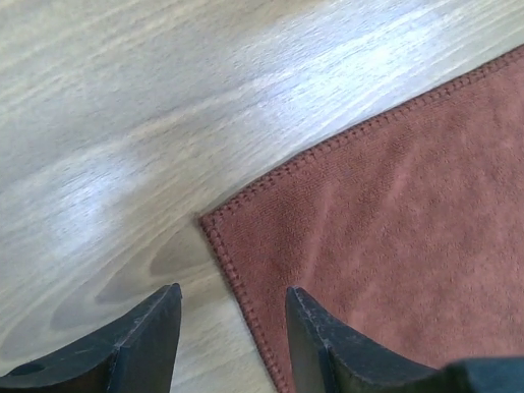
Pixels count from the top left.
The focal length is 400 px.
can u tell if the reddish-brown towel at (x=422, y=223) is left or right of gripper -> right
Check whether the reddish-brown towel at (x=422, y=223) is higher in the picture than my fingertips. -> yes
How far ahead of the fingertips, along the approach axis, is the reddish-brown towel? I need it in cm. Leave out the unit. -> 6.0
